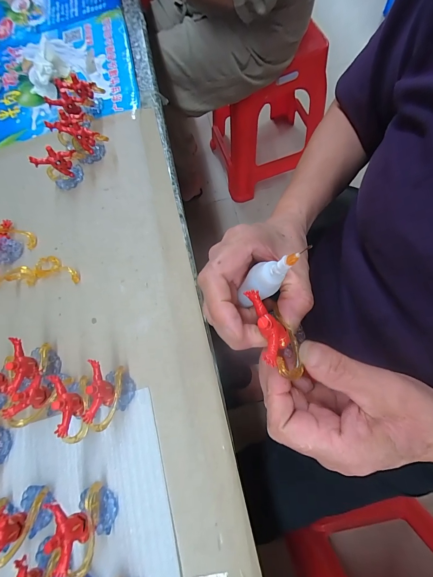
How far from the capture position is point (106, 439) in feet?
0.837

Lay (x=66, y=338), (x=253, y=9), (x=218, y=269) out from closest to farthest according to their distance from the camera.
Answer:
(x=218, y=269) < (x=66, y=338) < (x=253, y=9)

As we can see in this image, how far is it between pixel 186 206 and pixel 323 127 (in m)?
0.890

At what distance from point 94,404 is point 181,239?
0.194 metres

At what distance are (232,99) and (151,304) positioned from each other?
0.725 metres

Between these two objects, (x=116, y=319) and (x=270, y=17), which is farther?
(x=270, y=17)

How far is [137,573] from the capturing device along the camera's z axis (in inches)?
8.55

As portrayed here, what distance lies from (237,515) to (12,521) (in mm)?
179

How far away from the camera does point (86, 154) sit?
36.7 cm

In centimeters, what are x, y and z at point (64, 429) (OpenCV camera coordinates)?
(-12.7, 11.8, 22.6)

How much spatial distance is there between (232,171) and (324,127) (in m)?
0.793

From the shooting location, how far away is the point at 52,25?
1.569 ft

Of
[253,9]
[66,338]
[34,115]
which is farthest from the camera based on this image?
[253,9]

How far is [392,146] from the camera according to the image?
0.663 feet

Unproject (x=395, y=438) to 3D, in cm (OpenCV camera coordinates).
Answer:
(9.9, 8.3, 15.0)

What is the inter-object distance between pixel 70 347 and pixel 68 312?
0.040 metres

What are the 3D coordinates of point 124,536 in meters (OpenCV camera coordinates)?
(-0.077, 0.209, 0.227)

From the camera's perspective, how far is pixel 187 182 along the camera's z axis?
97.1 centimetres

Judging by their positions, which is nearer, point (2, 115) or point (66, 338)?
point (66, 338)

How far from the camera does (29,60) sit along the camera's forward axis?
45.4 centimetres

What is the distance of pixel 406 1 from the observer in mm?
199

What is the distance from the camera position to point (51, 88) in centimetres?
39.7

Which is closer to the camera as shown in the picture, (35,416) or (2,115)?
(35,416)
